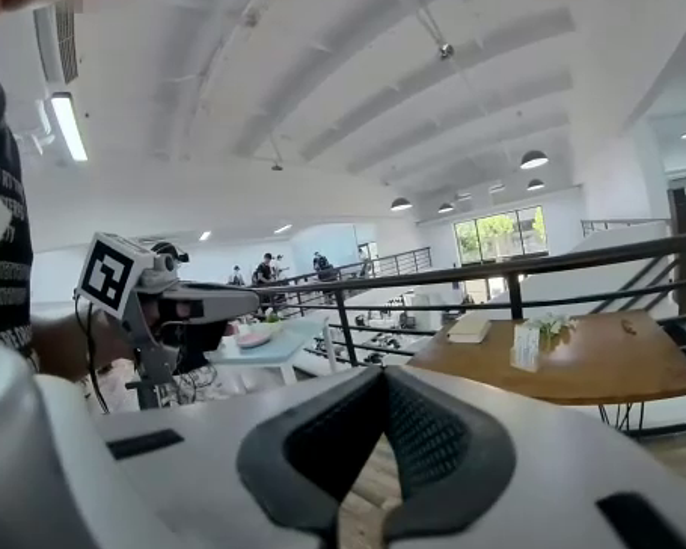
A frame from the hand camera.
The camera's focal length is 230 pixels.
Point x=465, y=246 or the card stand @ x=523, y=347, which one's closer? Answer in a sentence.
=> In the depth comparison of the card stand @ x=523, y=347 and point x=465, y=246, the closer one is the card stand @ x=523, y=347.
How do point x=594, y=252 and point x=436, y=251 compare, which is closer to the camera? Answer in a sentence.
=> Between point x=594, y=252 and point x=436, y=251, the one more in the foreground is point x=594, y=252.
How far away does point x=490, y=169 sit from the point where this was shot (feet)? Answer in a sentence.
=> Seen from the camera, point x=490, y=169 lies at a depth of 16.8 feet.
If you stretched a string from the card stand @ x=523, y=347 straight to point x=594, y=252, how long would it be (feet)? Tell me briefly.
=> Straight-line distance, the card stand @ x=523, y=347 to point x=594, y=252: 2.1 feet.
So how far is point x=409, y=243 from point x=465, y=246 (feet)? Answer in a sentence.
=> Point x=409, y=243 and point x=465, y=246 are 5.5 feet apart.
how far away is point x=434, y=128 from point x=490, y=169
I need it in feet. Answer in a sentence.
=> A string stretched from point x=490, y=169 to point x=434, y=128 would measure 8.1 feet.
